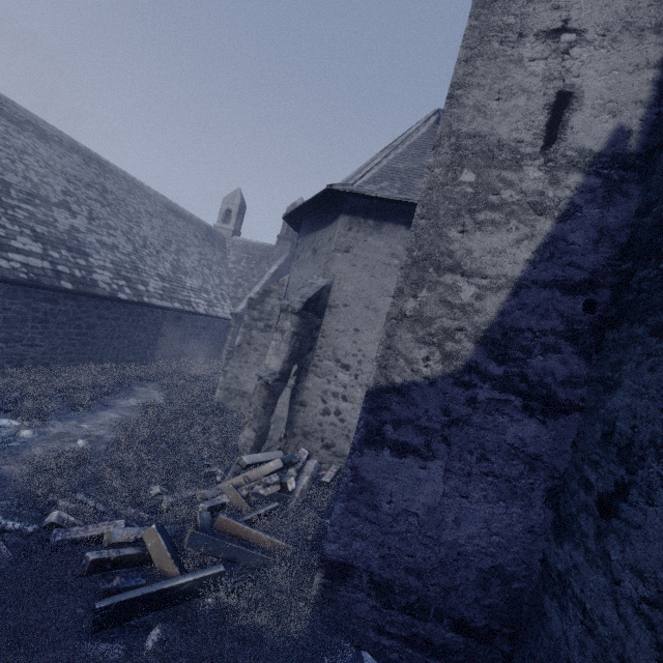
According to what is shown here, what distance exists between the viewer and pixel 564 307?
3.93 meters

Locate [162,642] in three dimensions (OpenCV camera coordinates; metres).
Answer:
(-1.68, 3.09, 3.29)

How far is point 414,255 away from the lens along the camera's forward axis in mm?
4352

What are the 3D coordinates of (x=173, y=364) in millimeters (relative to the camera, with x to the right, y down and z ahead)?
(-7163, 1480, 15031)

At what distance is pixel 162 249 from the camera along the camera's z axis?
16.8 m

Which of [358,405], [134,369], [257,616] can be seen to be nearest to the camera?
[257,616]

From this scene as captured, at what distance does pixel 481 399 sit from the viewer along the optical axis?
405 centimetres

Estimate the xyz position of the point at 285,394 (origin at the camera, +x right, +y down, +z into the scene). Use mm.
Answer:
(-1166, 1585, 8383)

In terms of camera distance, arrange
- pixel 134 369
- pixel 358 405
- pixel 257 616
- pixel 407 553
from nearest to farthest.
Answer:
pixel 257 616
pixel 407 553
pixel 358 405
pixel 134 369

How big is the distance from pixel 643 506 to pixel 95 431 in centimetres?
954

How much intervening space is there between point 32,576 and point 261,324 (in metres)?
8.45

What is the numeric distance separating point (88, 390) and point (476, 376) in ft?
33.5

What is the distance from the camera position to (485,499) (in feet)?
13.0

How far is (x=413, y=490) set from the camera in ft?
13.6

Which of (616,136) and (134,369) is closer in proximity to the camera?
(616,136)

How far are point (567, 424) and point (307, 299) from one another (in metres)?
5.80

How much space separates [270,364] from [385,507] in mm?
4869

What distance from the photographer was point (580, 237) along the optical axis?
3.95 metres

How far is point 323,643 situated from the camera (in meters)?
3.79

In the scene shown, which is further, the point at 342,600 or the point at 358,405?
the point at 358,405

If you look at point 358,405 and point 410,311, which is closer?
point 410,311

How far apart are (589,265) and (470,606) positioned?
425cm

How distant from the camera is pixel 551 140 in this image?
411 centimetres
